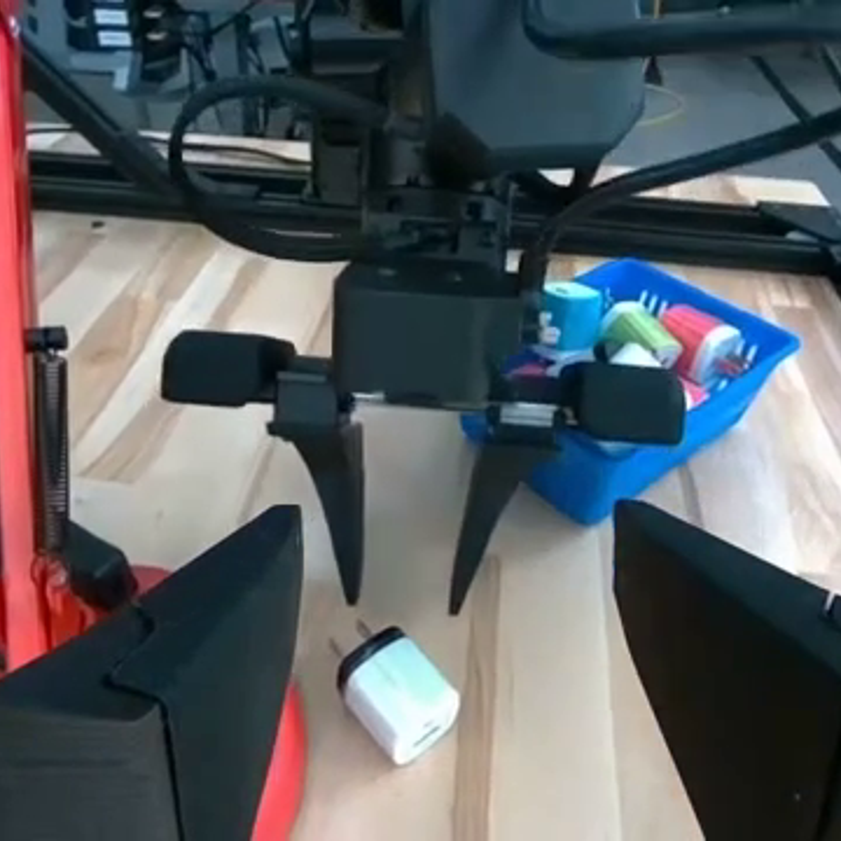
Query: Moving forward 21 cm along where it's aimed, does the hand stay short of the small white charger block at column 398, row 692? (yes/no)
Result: No.
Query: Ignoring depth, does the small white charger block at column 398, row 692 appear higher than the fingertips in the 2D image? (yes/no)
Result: No.
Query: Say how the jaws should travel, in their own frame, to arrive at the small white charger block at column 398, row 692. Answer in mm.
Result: left by 12, down by 126 and forward by 117
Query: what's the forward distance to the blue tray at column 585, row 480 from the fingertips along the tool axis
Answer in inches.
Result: 8.6
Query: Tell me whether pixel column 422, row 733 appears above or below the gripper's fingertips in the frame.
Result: Below.
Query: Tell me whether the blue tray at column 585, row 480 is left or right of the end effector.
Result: right
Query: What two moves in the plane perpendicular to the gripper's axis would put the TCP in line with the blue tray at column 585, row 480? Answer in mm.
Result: right by 72 and down by 93
